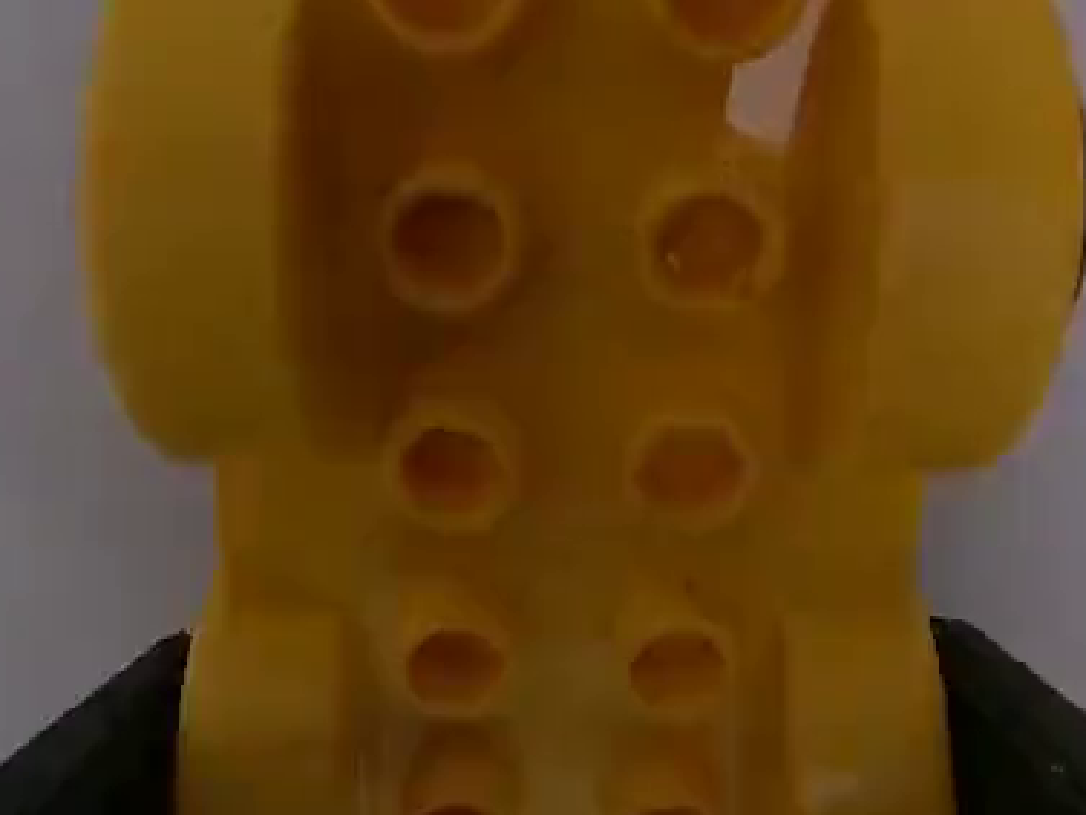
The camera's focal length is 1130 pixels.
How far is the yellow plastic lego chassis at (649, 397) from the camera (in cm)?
6.5
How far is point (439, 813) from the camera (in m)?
0.08
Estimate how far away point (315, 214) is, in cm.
6.6
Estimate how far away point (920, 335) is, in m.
0.06
